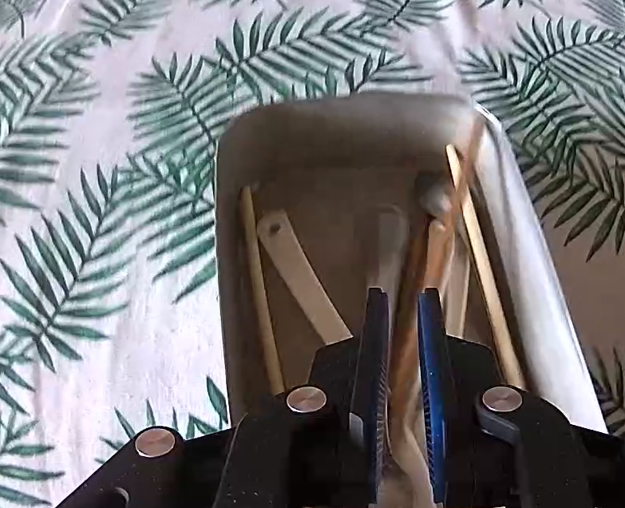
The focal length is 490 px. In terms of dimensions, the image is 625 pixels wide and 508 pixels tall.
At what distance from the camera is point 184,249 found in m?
0.232

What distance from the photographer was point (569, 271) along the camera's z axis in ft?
0.743

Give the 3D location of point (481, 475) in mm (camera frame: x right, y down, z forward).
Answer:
(26, 37, 71)

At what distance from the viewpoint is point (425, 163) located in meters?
0.240

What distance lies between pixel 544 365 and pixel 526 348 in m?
0.017

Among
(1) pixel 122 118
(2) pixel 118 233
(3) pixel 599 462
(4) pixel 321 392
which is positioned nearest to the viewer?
(3) pixel 599 462

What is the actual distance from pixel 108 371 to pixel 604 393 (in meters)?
0.228

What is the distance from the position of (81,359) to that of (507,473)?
19.4 cm

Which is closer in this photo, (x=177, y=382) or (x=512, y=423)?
(x=512, y=423)

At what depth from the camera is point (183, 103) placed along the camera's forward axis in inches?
10.67

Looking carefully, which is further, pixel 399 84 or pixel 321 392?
pixel 399 84

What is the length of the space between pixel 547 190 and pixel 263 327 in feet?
0.552

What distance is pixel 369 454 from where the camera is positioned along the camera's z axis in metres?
0.078

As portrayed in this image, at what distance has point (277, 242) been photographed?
21.7cm

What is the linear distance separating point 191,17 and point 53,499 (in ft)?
0.989

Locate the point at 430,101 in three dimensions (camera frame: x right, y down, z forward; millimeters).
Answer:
(52, -68, 206)

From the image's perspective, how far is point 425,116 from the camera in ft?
0.693

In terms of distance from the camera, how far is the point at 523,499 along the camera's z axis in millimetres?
60

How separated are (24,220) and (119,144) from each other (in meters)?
0.070

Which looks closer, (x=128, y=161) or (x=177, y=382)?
(x=177, y=382)

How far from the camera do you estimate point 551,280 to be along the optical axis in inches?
6.57

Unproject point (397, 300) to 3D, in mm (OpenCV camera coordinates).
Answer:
(38, 21, 219)

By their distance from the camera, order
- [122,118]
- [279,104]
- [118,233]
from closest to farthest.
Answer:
[279,104]
[118,233]
[122,118]
